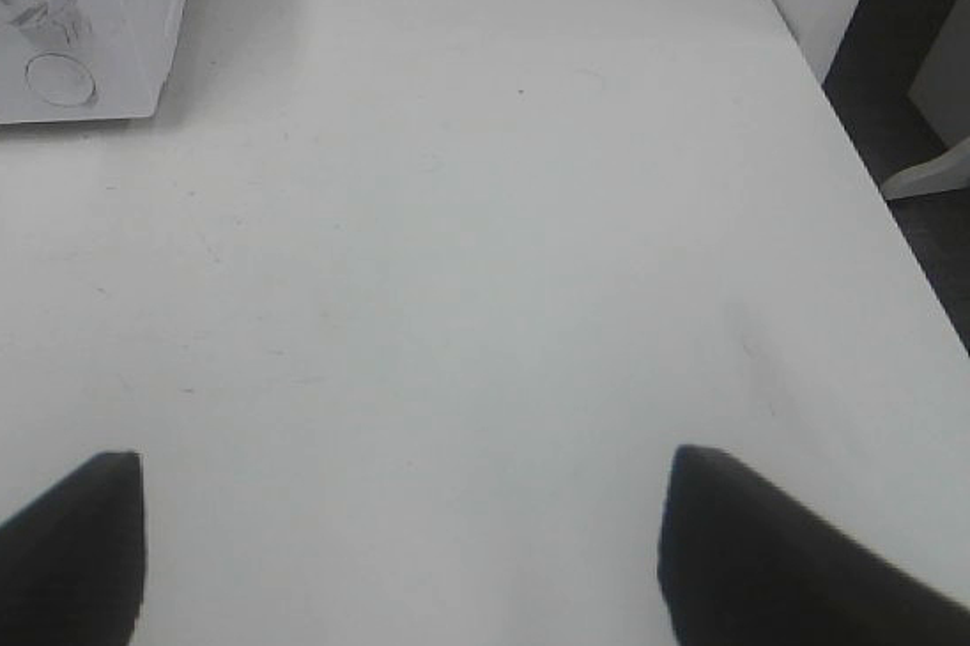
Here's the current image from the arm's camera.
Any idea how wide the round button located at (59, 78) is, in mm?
35 mm

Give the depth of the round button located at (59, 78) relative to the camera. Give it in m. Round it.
0.49 m

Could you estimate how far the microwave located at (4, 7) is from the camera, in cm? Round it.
44 cm

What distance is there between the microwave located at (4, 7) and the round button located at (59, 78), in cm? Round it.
6 cm

